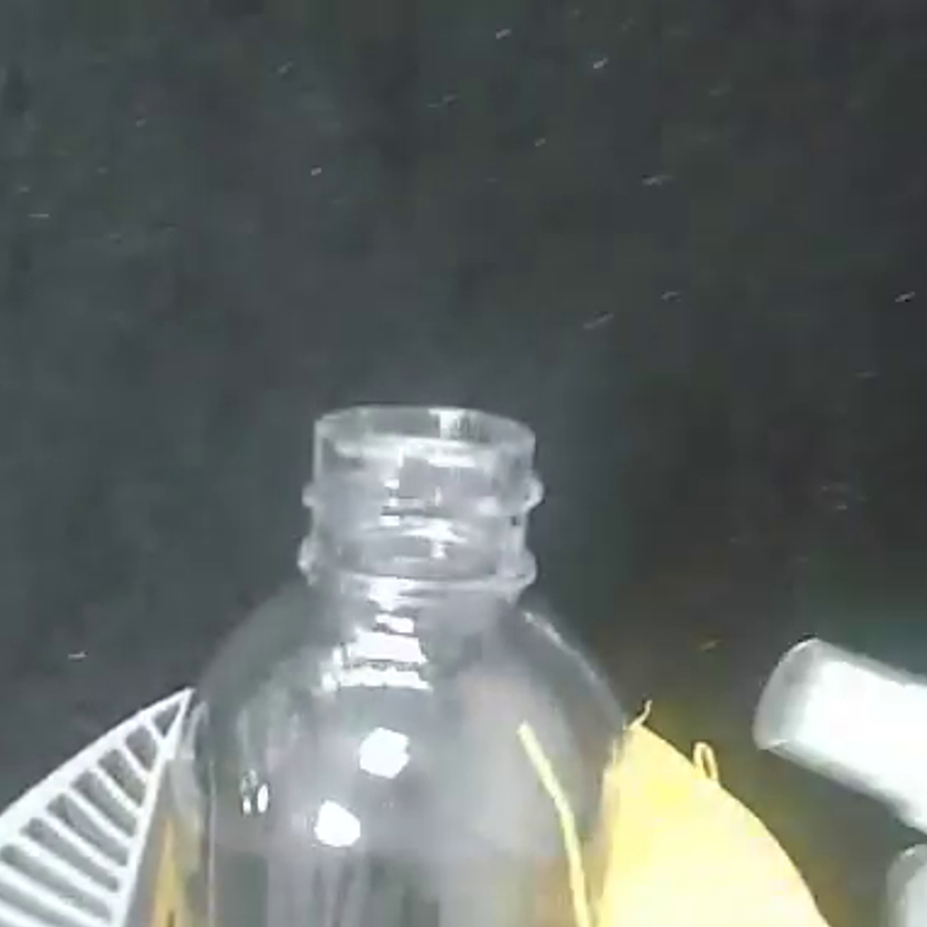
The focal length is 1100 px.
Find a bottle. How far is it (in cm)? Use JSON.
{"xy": [375, 881], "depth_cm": 9.8}
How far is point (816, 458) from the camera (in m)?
0.173
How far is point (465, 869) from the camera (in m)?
0.098
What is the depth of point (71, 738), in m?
0.185
